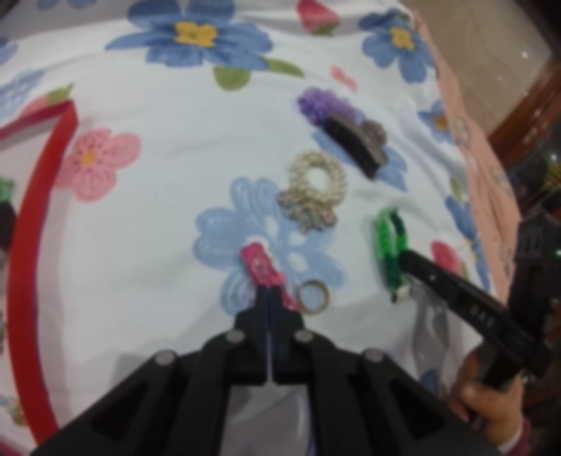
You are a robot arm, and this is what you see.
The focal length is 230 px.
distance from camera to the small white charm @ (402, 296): 6.7 inches
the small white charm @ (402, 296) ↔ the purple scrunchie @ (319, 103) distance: 9.5 inches
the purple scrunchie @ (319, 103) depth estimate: 10.1 inches
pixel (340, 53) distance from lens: 15.9 inches
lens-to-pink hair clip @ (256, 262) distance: 5.5 inches
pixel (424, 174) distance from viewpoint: 13.8 inches
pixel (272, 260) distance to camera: 5.9 inches
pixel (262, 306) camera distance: 3.8 inches
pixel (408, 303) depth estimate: 6.6 inches
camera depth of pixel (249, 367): 2.6 inches
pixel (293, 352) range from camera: 2.9 inches
